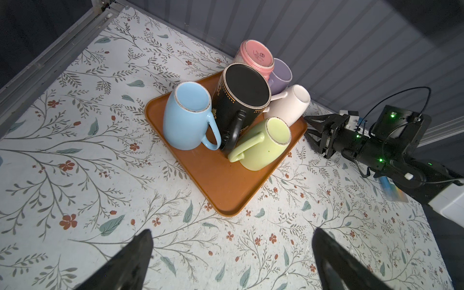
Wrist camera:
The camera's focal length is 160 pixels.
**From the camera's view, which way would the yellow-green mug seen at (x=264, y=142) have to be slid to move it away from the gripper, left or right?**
right

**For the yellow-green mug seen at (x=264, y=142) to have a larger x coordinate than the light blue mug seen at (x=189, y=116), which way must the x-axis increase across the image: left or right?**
right

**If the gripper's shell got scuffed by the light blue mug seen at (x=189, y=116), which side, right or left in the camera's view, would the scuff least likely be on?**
right

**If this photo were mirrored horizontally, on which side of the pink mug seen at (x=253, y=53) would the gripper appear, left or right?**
right

